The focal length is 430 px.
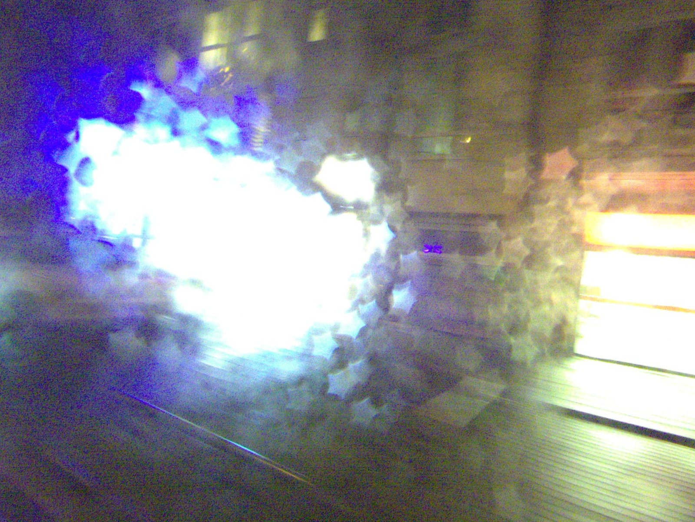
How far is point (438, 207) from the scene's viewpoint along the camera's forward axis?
977 centimetres

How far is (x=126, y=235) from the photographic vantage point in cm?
1334

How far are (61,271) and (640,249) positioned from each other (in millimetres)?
10212

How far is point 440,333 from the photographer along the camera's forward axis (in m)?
6.17

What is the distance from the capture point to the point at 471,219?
933 cm

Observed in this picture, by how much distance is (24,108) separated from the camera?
26.9ft

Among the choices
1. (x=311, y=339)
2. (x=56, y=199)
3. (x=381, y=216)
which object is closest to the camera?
(x=381, y=216)

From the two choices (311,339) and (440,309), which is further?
(311,339)

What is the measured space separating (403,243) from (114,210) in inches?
519

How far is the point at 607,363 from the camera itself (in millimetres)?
8772

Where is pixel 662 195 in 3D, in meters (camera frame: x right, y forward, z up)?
(6.06, 8.23, 1.21)

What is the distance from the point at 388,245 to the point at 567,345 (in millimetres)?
6774

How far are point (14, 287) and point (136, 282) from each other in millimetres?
1641

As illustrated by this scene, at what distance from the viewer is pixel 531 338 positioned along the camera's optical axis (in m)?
5.56

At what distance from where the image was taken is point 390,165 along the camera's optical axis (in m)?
3.89

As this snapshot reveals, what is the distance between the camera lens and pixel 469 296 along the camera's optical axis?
19.6 feet

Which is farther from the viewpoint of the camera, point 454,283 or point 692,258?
point 692,258

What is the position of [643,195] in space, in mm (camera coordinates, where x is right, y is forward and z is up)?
(5809, 8411, 1239)

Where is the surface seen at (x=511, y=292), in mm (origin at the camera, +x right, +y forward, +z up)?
(2205, 5710, -406)

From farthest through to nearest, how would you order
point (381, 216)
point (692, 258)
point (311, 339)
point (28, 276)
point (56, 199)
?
point (56, 199) → point (692, 258) → point (311, 339) → point (28, 276) → point (381, 216)

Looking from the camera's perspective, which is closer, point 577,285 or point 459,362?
point 459,362

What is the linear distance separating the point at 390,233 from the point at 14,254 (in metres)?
4.99

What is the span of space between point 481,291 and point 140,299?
210 inches
